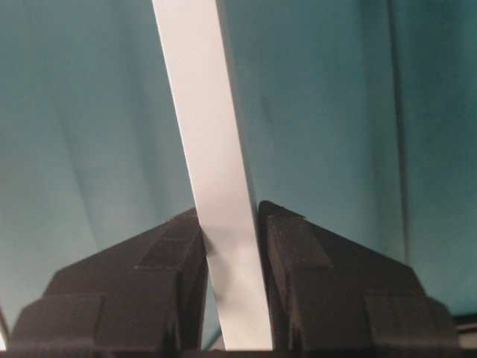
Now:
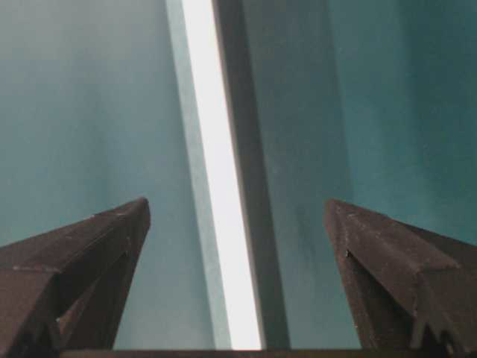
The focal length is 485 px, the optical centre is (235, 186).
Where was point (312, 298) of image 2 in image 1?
[272, 162]
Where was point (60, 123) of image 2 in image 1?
[108, 59]
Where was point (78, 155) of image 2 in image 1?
[122, 80]
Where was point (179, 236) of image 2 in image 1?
hidden
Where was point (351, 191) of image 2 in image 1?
[294, 98]
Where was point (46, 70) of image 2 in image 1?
[95, 24]
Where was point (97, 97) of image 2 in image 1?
[131, 42]
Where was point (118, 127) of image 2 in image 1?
[146, 61]
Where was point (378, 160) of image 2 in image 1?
[310, 79]
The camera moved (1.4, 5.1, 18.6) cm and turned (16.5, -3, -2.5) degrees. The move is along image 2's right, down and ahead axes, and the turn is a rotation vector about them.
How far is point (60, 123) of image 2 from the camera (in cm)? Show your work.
Match in image 1: (108, 59)
Lens distortion: small
Without the rotation = (108, 59) rotated by (-16.5, 3, 2.5) degrees = (141, 197)
Disparity in x = 141 − 60 = 81 px
Pixels from centre = 141 − 235 = -94 px
Depth = (focal length × move right − pixels from centre × move ahead) / disparity = (485 × 1.4 − (-94) × 18.6) / 81 = (679 − (-1748.4)) / 81 = 2427.4 / 81 = 30.0 cm
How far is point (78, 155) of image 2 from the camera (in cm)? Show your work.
Match in image 1: (122, 80)
Lens distortion: small
Without the rotation = (122, 80) rotated by (-16.5, 3, 2.5) degrees = (152, 218)
Disparity in x = 152 − 78 = 74 px
Pixels from centre = 152 − 235 = -83 px
Depth = (focal length × move right − pixels from centre × move ahead) / disparity = (485 × 1.4 − (-83) × 18.6) / 74 = (679 − (-1543.8)) / 74 = 2222.8 / 74 = 30.0 cm
